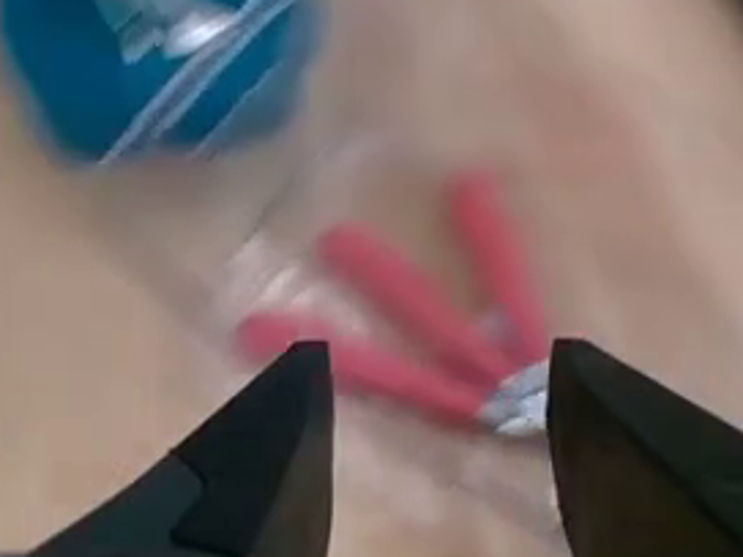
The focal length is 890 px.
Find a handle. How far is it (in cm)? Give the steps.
Position in the image: (356, 252)
Endpoints: (328, 231), (506, 375)
Apparent size = √((506 − 328)² + (375 − 231)²) = 229 px
Physical size ≈ 9.2 cm
Depth = focal length × physical size / apparent size = 890 × 9.2 / 229 = 35.8 cm
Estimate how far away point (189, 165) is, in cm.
39.0
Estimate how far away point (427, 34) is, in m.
0.447
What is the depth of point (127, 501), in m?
0.068
